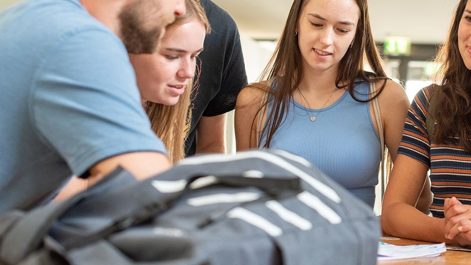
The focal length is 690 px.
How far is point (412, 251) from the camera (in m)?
1.444
